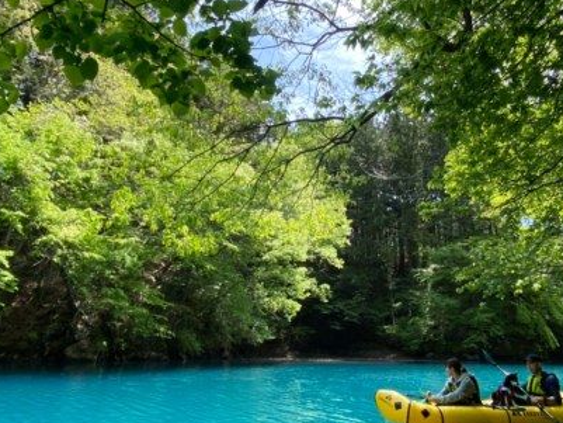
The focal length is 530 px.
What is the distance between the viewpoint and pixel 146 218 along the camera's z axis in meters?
7.05

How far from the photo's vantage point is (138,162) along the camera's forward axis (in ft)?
46.3

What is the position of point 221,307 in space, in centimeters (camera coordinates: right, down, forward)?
(-226, 361, 2058)

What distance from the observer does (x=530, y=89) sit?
4.08 meters

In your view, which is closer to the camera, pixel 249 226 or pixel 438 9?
pixel 438 9

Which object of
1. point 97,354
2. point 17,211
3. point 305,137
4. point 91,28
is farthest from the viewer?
point 97,354

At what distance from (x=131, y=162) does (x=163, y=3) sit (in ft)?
42.1

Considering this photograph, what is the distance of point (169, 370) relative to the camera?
18060 mm

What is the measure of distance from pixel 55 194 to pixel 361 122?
49.7ft

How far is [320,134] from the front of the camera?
453 cm

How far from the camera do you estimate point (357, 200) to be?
29956 mm

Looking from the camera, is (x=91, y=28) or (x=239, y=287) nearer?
(x=91, y=28)

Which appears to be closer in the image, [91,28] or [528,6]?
[91,28]

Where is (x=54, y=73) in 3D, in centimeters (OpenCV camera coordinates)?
(-975, -597, 2315)

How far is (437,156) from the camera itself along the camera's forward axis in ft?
92.4

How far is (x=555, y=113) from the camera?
448 centimetres

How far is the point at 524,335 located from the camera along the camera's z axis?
2520cm

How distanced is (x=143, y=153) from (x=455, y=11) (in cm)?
1109

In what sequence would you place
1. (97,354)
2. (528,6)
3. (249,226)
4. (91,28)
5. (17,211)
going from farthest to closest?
(97,354), (17,211), (249,226), (528,6), (91,28)

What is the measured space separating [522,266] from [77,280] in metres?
14.3

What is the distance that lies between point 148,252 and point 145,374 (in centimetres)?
370

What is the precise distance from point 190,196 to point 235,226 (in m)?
0.53

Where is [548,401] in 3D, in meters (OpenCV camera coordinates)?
(4.89, 3.45, 9.61)
